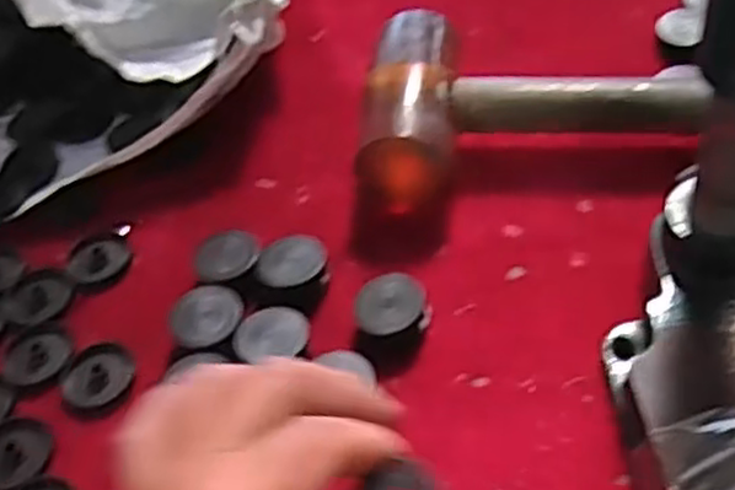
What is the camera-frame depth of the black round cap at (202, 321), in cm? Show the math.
Edges: (169, 317), (242, 317)
Actual span across the view ≈ 3.5 cm
Span in the image = 242 − 169 = 73 px
Focal length ≈ 850 px
Distance = focal length × actual span ÷ span in the image = 850 × 3.5 ÷ 73 = 40.8 cm
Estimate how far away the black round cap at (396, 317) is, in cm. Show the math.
Edges: (385, 274), (385, 351)
Actual span across the view ≈ 3.6 cm
Span in the image = 351 − 274 = 77 px
Distance = focal length × actual span ÷ span in the image = 850 × 3.6 ÷ 77 = 39.7 cm
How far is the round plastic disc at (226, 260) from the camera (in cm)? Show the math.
Edges: (194, 256), (258, 256)
Actual span across the view ≈ 3.1 cm
Span in the image = 258 − 194 = 64 px
Distance = focal length × actual span ÷ span in the image = 850 × 3.1 ÷ 64 = 41.2 cm
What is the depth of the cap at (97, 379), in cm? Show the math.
Edges: (61, 379), (134, 379)
Actual span across the view ≈ 3.4 cm
Span in the image = 134 − 61 = 73 px
Distance = focal length × actual span ÷ span in the image = 850 × 3.4 ÷ 73 = 39.6 cm
